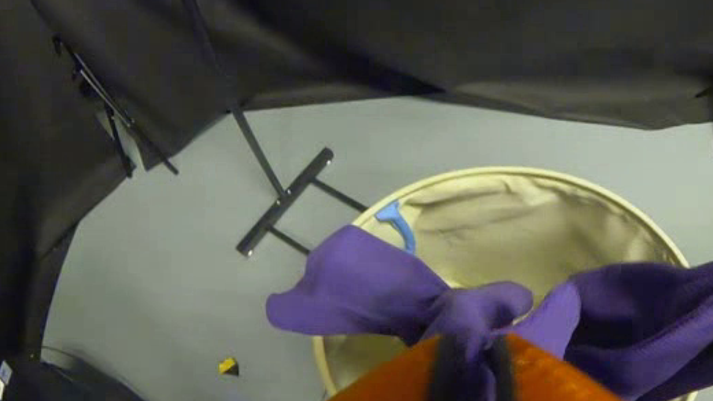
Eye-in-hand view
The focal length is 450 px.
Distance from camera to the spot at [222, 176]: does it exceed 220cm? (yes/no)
No.

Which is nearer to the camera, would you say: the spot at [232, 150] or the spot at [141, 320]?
The spot at [141, 320].

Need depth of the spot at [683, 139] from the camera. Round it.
95cm.

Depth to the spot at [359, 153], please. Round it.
109cm.

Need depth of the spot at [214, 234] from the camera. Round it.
104cm.

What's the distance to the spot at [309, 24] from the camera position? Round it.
81cm.

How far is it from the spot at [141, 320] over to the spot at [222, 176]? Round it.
48cm.

